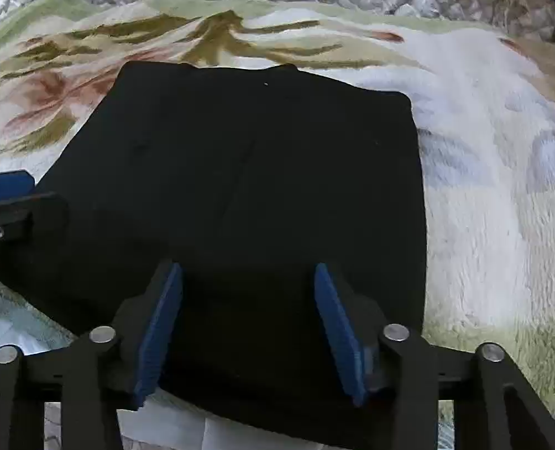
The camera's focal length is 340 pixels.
Q: Need the farther of pixel (259,72) and pixel (95,83) from the camera.
(A) pixel (95,83)
(B) pixel (259,72)
A: (A)
Q: i need the depth for pixel (189,184)
(A) 16.4 inches
(B) 9.8 inches
(C) 5.9 inches
(D) 3.5 inches
A: (C)
Q: Find the difference in distance from the camera, pixel (461,284) versus pixel (242,385).
(A) 1.1 inches
(B) 0.6 inches
(C) 2.2 inches
(D) 4.2 inches
A: (A)
